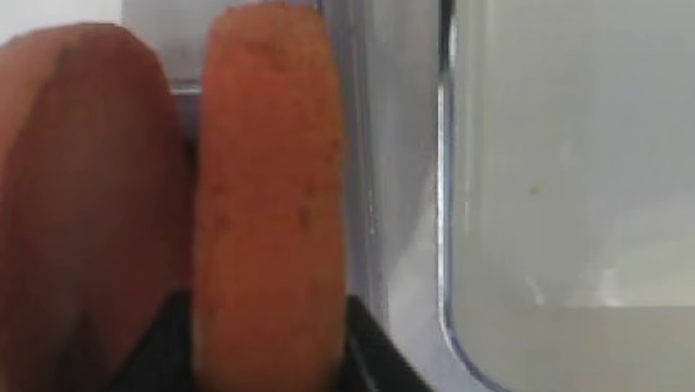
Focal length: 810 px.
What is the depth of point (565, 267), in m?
0.19
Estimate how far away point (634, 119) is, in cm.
17.1
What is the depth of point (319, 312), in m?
0.09
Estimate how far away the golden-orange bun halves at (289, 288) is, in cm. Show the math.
Actual size: about 1.7 cm
Endpoints: (190, 288), (344, 288)
Size in the image = 344 - 190 = 154 px
Distance from the camera = focal length * actual size / size in the image = 810 * 1.7 / 154 = 8.9 cm
